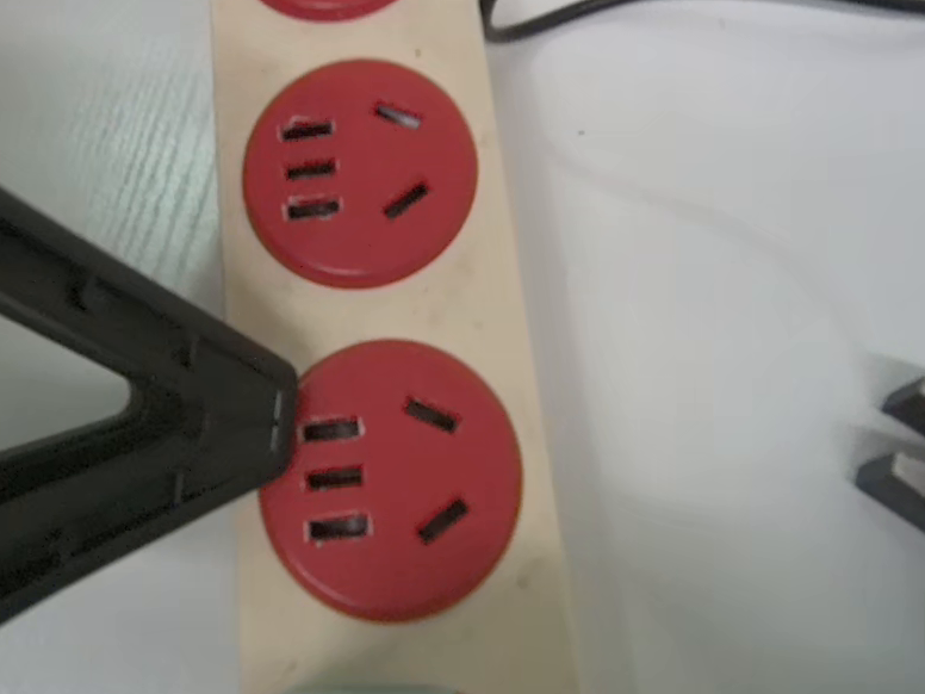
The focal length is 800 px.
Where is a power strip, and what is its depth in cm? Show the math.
Position in the image: (366, 216)
Edge pixels: (226, 286), (517, 248)
Size in pixels = √((517 − 226)² + (286 − 248)²) = 293 px
Real size ≈ 4.4 cm
Distance = focal length × real size ÷ size in pixels = 800 × 4.4 ÷ 293 = 12.0 cm
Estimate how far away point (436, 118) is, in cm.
12.3
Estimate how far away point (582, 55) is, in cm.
15.4
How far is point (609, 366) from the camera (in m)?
0.139
